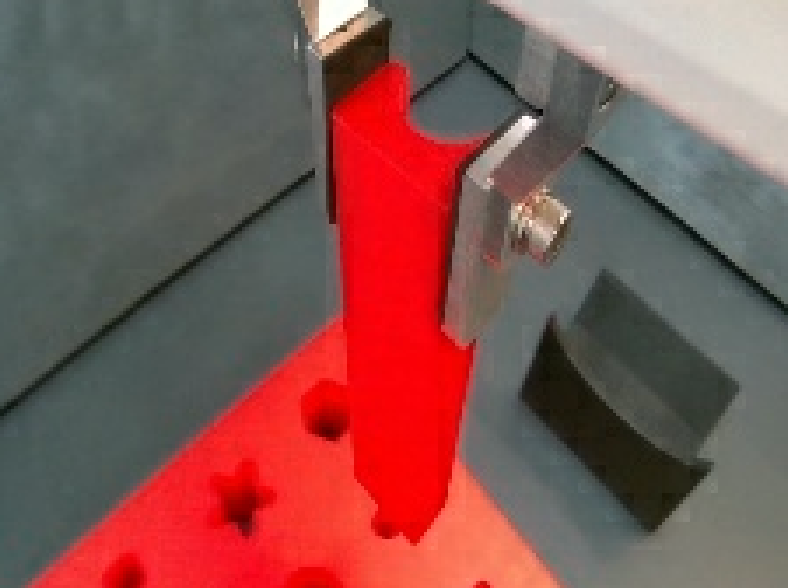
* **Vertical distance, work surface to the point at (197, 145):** 5.2 centimeters
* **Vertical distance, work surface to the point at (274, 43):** 7.5 centimeters
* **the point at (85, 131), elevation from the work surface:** 8.4 centimeters
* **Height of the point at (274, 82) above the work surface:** 5.8 centimeters
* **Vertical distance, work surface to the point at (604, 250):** 0.0 centimeters
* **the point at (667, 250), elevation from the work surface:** 0.0 centimeters
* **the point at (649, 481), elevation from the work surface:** 3.4 centimeters
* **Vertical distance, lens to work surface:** 34.9 centimeters
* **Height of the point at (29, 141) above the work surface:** 9.1 centimeters
